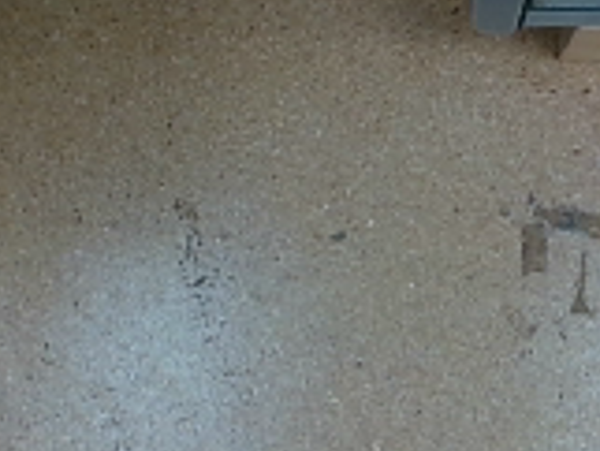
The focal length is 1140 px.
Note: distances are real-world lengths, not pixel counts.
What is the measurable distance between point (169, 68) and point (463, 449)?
21.9 cm

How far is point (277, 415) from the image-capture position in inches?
20.37

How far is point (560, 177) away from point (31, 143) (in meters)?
0.242

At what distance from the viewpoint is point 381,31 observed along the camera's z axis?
52.3 centimetres

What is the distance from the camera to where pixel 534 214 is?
51.1 centimetres

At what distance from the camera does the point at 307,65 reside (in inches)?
20.70

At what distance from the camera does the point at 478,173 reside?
0.515 m

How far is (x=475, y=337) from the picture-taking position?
51.1 cm

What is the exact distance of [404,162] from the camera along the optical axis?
1.701ft

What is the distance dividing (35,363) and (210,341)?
8.0cm

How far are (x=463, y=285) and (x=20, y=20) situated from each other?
23.6 cm

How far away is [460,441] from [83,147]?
21.8 centimetres

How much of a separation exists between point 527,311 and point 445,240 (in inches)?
1.94

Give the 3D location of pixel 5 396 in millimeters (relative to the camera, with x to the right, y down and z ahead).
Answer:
(-134, 78, 530)

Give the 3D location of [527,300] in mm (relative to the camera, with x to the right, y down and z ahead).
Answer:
(103, 34, 509)

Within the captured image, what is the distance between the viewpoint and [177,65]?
532mm

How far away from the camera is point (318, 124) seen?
524 millimetres

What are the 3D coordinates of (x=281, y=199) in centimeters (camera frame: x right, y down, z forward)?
(-0.8, -1.2, 52.3)
